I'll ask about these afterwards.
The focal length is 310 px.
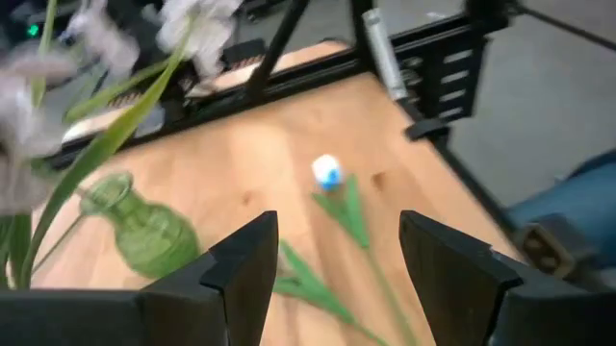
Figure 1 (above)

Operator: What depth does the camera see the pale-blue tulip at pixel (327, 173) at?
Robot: Approximately 15.1 inches
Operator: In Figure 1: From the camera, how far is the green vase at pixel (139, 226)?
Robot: Approximately 12.2 inches
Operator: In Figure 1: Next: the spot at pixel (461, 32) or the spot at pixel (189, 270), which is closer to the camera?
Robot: The spot at pixel (189, 270)
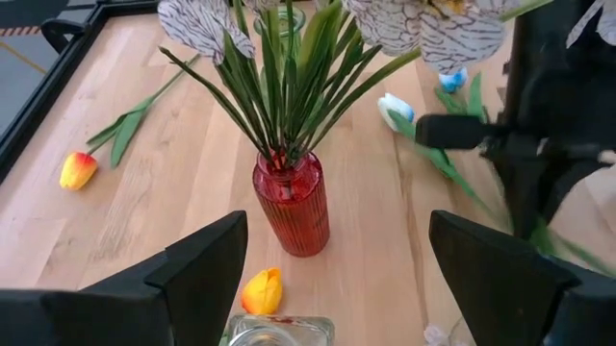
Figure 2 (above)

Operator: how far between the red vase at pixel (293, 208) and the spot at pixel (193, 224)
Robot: Approximately 6.5 inches
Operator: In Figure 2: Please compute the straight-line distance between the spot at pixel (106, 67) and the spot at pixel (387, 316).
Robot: Approximately 22.1 inches
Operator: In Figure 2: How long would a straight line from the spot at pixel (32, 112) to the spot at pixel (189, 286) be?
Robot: Approximately 21.4 inches
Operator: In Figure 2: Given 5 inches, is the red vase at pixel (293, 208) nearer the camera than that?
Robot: No
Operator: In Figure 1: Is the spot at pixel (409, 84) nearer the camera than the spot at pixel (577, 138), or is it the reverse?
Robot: The spot at pixel (409, 84)
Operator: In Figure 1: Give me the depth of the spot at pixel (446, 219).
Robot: Approximately 13.4 inches
